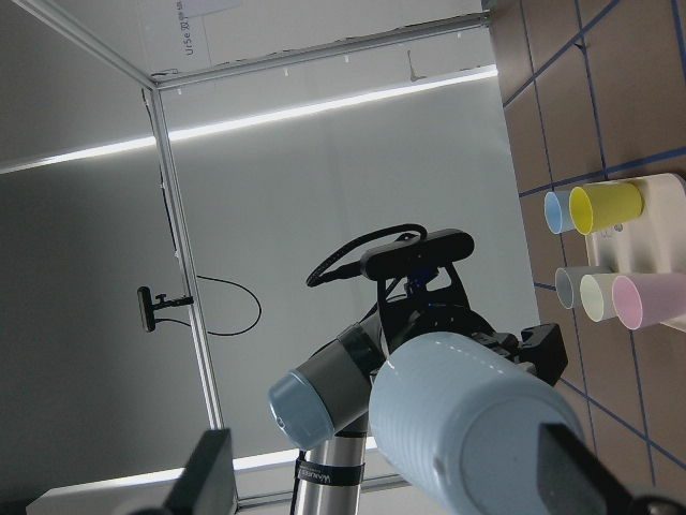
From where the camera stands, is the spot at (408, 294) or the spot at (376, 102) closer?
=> the spot at (408, 294)
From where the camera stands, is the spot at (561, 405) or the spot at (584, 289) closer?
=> the spot at (561, 405)
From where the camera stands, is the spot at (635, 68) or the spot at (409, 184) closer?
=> the spot at (635, 68)
